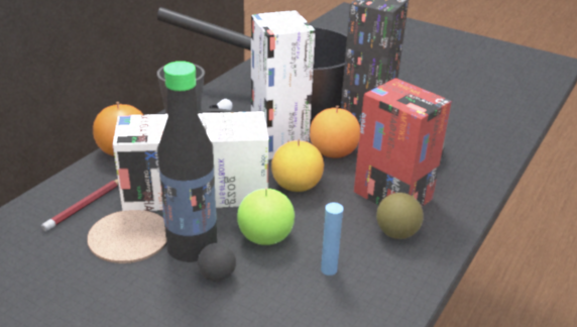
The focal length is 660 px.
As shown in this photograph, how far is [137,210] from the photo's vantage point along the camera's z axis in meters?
0.842

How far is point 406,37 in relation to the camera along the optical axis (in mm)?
1356

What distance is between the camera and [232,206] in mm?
859

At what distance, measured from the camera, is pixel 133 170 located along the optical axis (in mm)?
812

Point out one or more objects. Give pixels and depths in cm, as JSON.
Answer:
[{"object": "cylinder", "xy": [331, 238], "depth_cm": 72.7}, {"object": "bottle", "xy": [186, 170], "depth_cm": 69.9}, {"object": "box", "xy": [372, 46], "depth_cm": 95.7}, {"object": "coaster", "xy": [127, 236], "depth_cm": 79.8}]

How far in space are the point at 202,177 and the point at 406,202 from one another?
0.809 ft

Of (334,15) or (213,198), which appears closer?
(213,198)

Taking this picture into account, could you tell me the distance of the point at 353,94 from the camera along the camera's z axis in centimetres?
101.0

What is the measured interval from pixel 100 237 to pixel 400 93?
1.329ft

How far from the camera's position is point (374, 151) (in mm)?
840

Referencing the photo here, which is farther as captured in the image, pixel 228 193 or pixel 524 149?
pixel 524 149

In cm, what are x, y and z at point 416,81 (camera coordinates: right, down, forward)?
(22.9, -14.7, 118.9)

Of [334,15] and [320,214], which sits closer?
[320,214]

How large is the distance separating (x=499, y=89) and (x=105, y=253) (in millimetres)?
751

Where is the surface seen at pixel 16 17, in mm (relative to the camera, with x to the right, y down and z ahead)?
(-452, -242, 1122)

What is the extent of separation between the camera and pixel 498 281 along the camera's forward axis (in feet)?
5.617

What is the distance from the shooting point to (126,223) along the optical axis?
81.9 centimetres

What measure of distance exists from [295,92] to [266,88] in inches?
1.67
